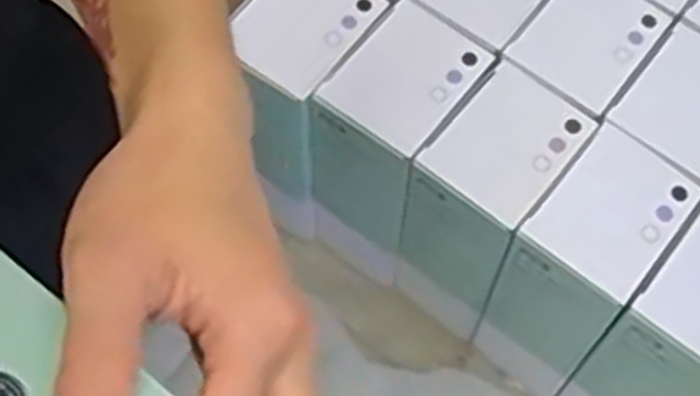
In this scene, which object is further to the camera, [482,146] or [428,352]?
[428,352]

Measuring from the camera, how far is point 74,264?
0.30 metres

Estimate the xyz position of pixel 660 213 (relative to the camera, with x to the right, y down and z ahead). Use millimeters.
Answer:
(154, 8, 497)

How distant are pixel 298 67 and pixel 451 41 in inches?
3.28

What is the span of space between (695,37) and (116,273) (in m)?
0.37

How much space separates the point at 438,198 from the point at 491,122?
48 mm

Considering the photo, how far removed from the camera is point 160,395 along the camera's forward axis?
0.29m

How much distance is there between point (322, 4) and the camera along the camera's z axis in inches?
21.83

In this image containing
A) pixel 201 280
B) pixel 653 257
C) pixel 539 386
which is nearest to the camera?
pixel 201 280

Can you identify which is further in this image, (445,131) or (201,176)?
(445,131)

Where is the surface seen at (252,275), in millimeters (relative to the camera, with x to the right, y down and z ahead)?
(-29, 23, 309)

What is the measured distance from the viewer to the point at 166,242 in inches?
11.91

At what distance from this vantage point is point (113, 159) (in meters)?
0.32

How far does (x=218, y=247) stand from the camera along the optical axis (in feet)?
1.01

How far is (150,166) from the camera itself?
0.32 meters

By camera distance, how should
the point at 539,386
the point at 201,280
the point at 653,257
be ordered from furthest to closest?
the point at 539,386 → the point at 653,257 → the point at 201,280

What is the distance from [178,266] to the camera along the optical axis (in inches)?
11.82

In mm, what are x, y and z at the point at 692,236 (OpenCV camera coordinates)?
(167, 19, 491)

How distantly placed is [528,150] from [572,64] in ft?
0.19

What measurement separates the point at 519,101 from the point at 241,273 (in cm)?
26.1

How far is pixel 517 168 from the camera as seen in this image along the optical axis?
0.51m

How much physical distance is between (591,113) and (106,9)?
0.868 feet

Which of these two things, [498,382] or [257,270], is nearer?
[257,270]
